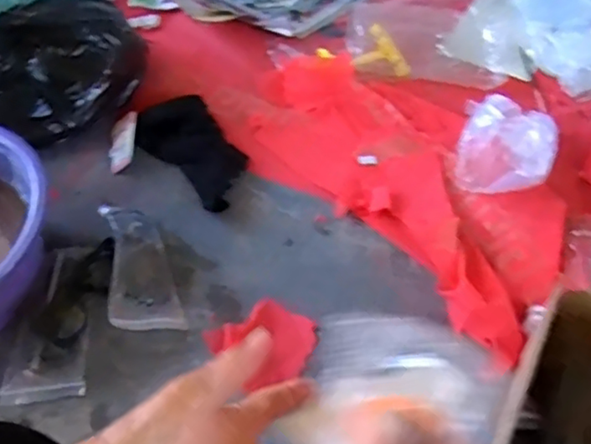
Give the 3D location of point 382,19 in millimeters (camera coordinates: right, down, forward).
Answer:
(132, -308, 962)

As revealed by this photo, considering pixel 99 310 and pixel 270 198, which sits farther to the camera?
pixel 270 198

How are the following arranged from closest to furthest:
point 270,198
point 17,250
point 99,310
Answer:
point 17,250 → point 99,310 → point 270,198

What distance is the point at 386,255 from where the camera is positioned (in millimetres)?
732

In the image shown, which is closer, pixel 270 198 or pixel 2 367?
pixel 2 367

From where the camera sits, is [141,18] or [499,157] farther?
[141,18]

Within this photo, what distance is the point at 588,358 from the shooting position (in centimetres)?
49.1

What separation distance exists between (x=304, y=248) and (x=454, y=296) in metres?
0.190

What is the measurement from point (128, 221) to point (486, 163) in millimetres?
436

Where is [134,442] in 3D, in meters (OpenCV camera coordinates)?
(-0.072, 0.099, 0.283)

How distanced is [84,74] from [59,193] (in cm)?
17.0

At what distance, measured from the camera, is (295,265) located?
2.399ft

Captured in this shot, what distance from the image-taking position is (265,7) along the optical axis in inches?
40.22

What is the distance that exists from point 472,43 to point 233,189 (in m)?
0.426

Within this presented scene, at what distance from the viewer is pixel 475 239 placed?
0.715 meters

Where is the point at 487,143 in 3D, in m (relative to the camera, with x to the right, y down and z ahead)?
(0.234, -0.096, 0.771)

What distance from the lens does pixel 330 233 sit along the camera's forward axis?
2.490 feet

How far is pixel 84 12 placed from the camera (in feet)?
2.826

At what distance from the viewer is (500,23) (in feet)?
3.129

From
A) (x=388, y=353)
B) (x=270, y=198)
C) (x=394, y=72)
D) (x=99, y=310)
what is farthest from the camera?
(x=394, y=72)

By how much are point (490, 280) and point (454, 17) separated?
1.640 feet

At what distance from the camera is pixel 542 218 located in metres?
0.734

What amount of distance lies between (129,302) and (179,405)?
1.295 ft
